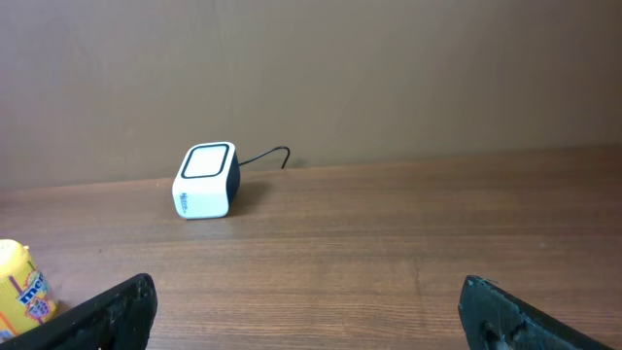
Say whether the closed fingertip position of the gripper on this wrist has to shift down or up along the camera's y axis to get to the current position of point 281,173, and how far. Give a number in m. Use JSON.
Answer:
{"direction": "up", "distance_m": 0.035}

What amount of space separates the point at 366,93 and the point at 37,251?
0.60 m

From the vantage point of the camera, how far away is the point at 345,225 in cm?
44.5

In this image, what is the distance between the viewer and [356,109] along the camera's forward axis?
0.60 m

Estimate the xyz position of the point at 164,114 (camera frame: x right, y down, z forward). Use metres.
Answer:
(-0.292, -0.121, 0.640)

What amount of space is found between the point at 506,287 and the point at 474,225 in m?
0.11

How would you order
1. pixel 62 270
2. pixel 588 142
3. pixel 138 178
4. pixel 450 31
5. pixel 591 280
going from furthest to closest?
pixel 138 178 > pixel 588 142 > pixel 450 31 > pixel 62 270 > pixel 591 280

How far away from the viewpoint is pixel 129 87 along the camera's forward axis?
62.3cm

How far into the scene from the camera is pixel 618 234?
36.1 centimetres

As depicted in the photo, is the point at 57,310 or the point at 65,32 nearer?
the point at 57,310

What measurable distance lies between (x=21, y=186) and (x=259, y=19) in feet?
2.29

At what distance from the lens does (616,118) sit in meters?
0.56

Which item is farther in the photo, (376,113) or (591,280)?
(376,113)

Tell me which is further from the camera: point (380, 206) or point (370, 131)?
point (370, 131)

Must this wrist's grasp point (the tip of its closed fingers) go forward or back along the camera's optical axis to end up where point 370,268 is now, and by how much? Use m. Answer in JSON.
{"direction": "forward", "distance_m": 0.266}

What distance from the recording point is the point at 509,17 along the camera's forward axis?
0.51 metres

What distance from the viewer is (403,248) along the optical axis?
38.5 cm

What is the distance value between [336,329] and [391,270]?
96 millimetres

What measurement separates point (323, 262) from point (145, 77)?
50.4 cm

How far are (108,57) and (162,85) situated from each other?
113mm

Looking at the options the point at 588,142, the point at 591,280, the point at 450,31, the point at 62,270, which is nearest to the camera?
the point at 591,280

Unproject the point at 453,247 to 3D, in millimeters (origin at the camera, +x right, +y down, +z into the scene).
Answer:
(174, 88, 376)

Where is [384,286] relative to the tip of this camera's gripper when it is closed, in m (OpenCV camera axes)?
(0.082, 0.085, 0.241)

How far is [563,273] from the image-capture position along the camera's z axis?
320 mm

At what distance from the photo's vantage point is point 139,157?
688 millimetres

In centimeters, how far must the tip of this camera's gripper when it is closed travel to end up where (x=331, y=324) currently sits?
23.4

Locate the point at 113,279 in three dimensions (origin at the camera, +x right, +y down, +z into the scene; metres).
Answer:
(-0.248, 0.135, 0.398)
